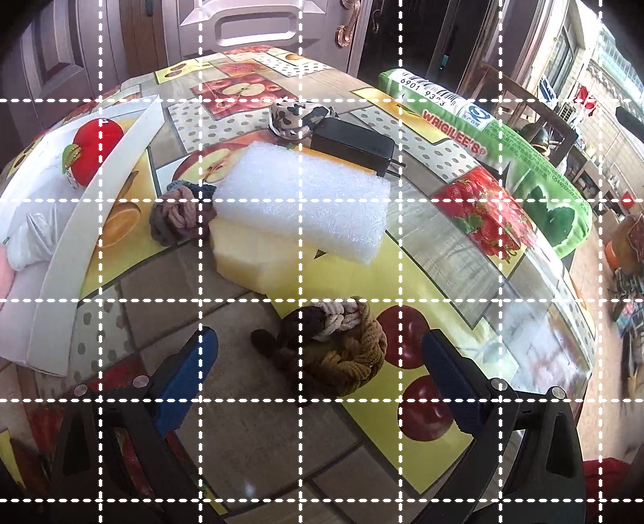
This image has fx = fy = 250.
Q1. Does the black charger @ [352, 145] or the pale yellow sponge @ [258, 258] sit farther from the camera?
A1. Looks like the black charger.

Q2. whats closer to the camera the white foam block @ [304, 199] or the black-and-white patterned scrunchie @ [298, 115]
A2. the white foam block

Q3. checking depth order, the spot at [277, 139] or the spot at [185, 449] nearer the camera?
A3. The spot at [185, 449] is closer to the camera.

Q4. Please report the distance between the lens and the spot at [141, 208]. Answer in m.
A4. The depth is 0.159 m.

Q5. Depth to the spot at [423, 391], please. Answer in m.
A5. I'd estimate 0.119 m.

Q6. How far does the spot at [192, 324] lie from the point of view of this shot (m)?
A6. 0.123 m, roughly.

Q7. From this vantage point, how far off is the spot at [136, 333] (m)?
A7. Close to 0.114 m.

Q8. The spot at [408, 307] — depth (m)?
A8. Around 0.147 m.

